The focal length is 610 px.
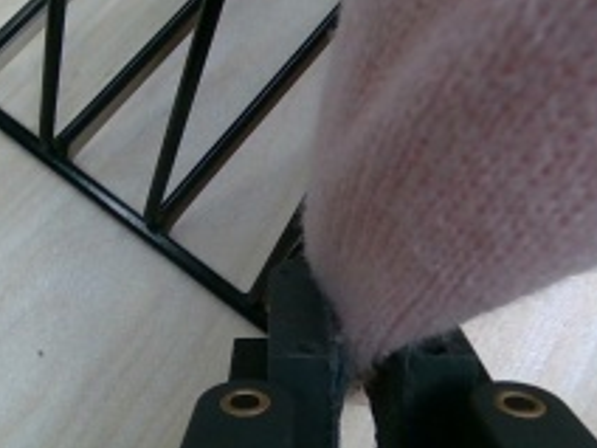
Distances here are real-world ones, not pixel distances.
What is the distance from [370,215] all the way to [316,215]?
11mm

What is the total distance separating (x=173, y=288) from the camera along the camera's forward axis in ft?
0.50

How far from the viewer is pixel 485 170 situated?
0.213 ft

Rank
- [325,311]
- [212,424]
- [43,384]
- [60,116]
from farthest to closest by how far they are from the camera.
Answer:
[60,116] > [43,384] > [325,311] > [212,424]

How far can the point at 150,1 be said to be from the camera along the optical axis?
176 mm

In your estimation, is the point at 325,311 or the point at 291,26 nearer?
the point at 325,311

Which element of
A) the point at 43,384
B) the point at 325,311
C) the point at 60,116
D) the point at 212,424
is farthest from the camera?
the point at 60,116

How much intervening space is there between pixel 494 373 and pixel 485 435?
92 mm

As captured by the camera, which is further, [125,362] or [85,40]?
[85,40]

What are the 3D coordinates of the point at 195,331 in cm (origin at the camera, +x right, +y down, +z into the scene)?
(-2.5, 2.6, 14.9)

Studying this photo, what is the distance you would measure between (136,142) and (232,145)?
0.03 m

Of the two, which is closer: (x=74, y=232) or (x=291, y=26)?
(x=74, y=232)

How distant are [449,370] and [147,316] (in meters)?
0.09

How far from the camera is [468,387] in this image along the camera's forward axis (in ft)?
0.26

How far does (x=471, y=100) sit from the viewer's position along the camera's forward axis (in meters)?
0.06

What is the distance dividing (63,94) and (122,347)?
0.07 meters

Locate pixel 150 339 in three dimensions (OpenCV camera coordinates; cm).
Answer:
(-3.6, 2.8, 14.7)

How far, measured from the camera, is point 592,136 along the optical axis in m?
0.06

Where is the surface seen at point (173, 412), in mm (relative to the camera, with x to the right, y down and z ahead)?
(-30, 45, 142)

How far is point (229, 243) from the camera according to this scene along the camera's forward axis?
0.16m

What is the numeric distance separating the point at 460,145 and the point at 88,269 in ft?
0.36

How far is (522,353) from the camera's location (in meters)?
0.15

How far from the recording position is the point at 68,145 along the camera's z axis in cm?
15.9
